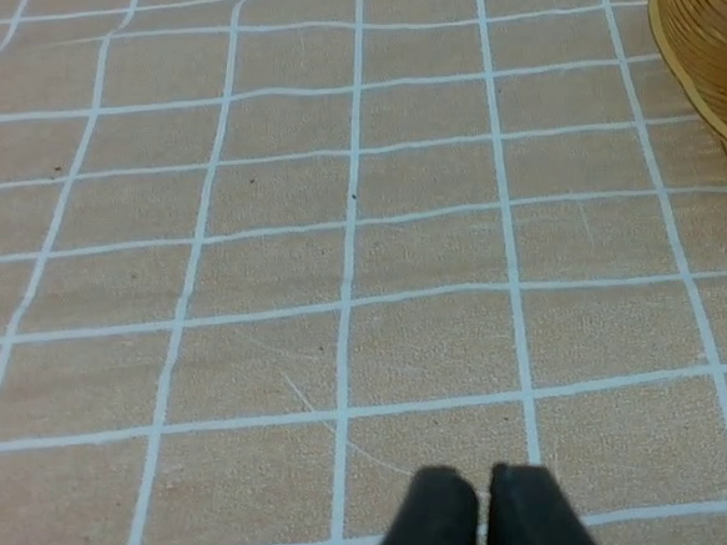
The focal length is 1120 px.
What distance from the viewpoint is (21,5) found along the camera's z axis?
1.522ft

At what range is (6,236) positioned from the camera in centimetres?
35.2

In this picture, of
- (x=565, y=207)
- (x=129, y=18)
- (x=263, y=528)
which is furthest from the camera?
(x=129, y=18)

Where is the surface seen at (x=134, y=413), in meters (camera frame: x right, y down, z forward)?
(-0.058, 0.036, 0.290)

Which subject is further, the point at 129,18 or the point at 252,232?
the point at 129,18

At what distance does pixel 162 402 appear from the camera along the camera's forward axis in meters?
0.292

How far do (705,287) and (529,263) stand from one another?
0.159ft

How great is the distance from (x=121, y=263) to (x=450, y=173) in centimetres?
10.2

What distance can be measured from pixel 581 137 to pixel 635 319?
83mm

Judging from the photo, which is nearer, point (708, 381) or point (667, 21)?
point (708, 381)

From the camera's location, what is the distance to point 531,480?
0.359 ft

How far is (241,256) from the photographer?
1.086 ft

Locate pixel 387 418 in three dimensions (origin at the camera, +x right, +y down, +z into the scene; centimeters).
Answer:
(0.6, 3.6, 27.7)

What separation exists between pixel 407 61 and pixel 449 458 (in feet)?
0.589

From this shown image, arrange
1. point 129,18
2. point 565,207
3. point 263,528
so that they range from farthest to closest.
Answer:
point 129,18, point 565,207, point 263,528

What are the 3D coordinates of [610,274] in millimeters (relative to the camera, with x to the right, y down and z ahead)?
(68, 1, 305)

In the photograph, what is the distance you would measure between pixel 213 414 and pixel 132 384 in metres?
0.026

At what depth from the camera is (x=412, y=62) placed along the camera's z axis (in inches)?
15.73

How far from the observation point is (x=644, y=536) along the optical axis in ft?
0.795

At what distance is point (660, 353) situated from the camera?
281 mm

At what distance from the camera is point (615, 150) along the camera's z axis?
0.347 metres

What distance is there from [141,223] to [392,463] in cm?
12.5

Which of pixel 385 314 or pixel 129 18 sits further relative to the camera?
pixel 129 18
